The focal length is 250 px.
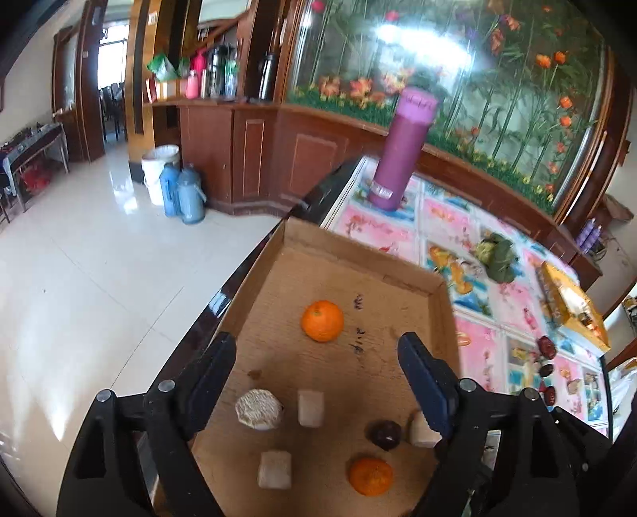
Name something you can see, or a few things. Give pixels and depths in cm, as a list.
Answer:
- purple flask (402,148): 34.1 cm
- cardboard tray (360,261): 27.8 cm
- bench (438,223): 43.5 cm

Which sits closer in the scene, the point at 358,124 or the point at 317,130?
the point at 358,124

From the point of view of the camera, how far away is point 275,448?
142 mm

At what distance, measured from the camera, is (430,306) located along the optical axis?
0.888 ft

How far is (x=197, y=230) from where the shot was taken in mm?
1385

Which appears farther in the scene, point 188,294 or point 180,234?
point 180,234

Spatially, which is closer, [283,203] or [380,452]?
[380,452]

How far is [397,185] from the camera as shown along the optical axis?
1.270 feet

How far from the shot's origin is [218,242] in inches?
53.01

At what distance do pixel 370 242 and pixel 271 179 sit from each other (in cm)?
124.9

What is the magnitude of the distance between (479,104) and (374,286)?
127.8 centimetres

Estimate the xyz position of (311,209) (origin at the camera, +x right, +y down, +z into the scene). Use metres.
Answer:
(-0.008, -0.090, 0.371)

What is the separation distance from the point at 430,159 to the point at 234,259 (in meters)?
1.16

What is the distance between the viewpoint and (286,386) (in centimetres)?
17.8

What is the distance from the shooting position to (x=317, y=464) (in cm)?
13.8

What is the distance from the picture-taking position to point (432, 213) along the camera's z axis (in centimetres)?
45.5

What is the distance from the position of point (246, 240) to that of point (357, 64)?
116.8cm

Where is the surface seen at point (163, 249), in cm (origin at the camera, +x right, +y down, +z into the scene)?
(-90.1, -10.7, 123.0)
